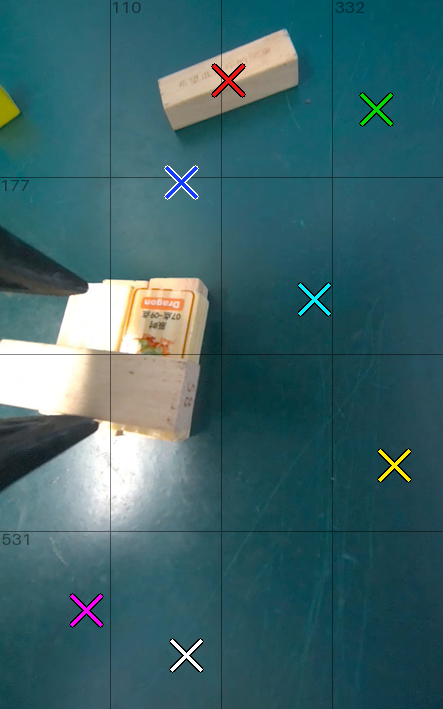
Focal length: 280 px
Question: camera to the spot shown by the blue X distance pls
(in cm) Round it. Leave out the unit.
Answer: 16

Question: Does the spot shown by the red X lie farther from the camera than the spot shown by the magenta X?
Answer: Yes

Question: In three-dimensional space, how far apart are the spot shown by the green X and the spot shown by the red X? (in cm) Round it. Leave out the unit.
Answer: 8

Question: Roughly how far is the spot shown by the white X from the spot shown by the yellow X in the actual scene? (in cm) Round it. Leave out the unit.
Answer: 11

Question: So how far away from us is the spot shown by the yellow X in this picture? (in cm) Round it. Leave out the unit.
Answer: 11

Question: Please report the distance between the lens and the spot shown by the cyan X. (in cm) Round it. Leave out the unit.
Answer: 13

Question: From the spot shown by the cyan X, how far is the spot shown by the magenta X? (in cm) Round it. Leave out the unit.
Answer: 17

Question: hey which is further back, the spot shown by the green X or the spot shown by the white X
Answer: spot shown by the green X

